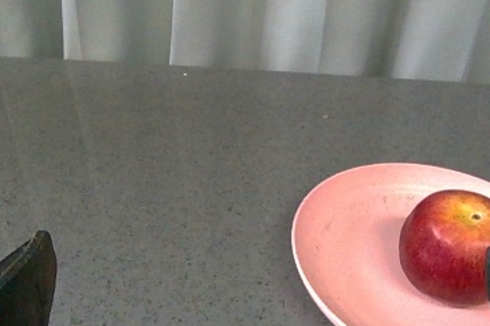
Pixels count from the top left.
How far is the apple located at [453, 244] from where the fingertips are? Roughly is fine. About 12 in straight-line.
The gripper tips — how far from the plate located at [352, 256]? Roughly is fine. That's about 14 in.
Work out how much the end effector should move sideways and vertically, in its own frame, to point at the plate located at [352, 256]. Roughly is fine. Move the gripper 4 in right and 9 in down.
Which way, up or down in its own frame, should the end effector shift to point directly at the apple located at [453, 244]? In the gripper frame, pointing straight at the apple located at [453, 244] requires the gripper to move down.
